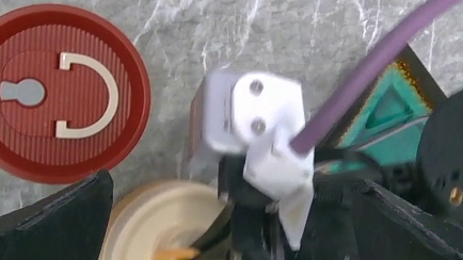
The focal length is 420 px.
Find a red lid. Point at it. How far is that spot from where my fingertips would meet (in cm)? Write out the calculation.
Where the fingertips would meet: at (230, 184), depth ≈ 14.9 cm
Red lid: at (54, 92), depth ≈ 26.4 cm
Ahead = object depth - fingertip depth = 26.4 - 14.9 = 11.5 cm
Right of the fingertips ≈ -11.6 cm
Down from the fingertips ≈ -4.5 cm
Total distance = √(ahead² + right² + down²) = √(11.5² + (-11.6)² + (-4.5)²) = 16.9 cm
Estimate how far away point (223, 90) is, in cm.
17.5
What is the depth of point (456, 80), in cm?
55.3
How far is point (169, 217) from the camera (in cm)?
30.3
